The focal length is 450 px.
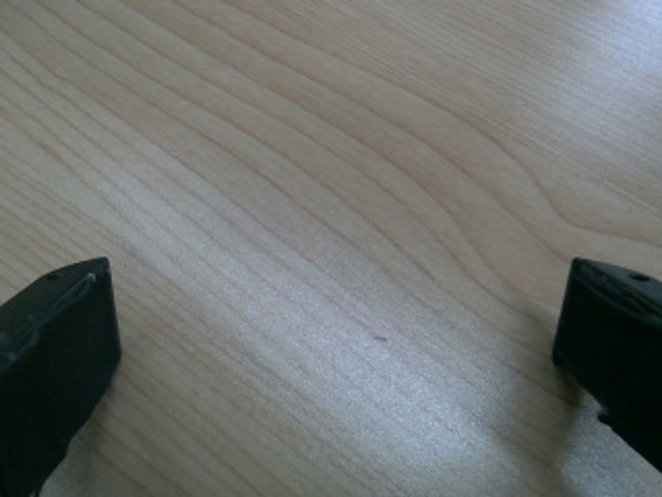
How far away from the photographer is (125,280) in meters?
0.103

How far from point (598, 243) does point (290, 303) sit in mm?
77

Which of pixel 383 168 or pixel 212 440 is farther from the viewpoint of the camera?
pixel 383 168

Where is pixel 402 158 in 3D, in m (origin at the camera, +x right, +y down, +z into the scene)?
(0.019, -0.024, 0.123)

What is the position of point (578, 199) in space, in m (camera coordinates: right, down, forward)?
(0.063, -0.013, 0.121)

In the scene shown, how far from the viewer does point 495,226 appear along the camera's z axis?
0.380 ft

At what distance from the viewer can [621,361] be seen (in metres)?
0.074

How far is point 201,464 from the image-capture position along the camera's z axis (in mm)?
87

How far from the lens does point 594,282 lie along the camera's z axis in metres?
0.079

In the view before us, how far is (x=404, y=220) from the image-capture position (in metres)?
0.115

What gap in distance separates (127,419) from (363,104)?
101mm

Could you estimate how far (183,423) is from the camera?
0.296 feet

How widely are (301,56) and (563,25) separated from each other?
86 millimetres

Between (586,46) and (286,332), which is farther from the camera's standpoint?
(586,46)

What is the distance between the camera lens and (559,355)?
0.325 ft

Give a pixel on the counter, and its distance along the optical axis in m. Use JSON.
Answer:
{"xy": [303, 156], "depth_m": 0.121}

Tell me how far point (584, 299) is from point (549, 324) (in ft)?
0.090
